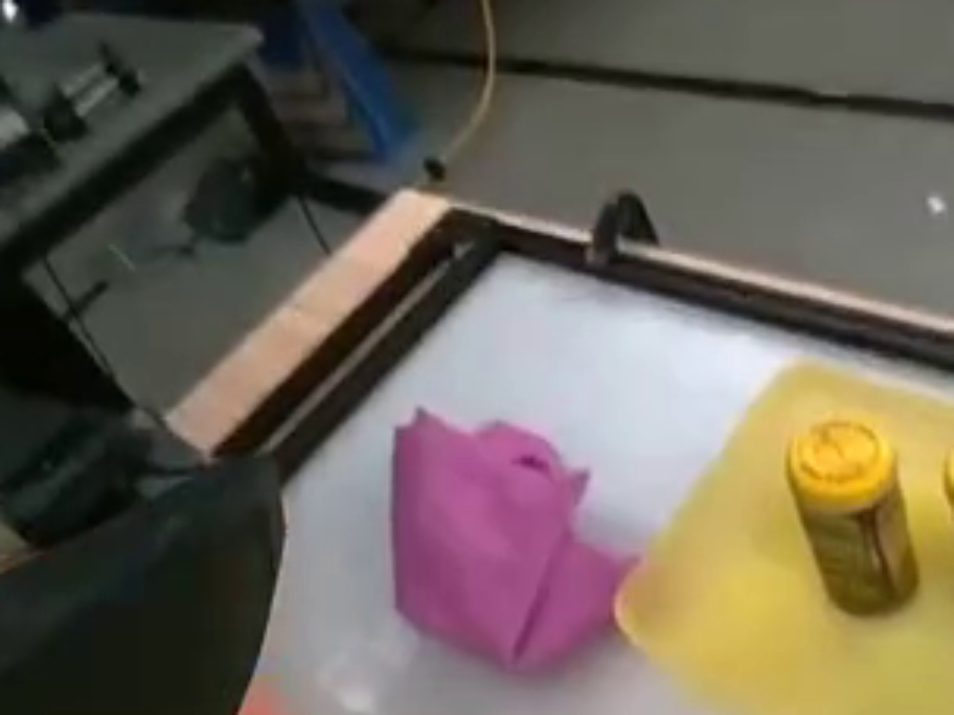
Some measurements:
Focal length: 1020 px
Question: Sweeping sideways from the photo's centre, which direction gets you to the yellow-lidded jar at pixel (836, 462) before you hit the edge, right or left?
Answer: right

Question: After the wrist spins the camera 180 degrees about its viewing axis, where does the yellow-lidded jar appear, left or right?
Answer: left

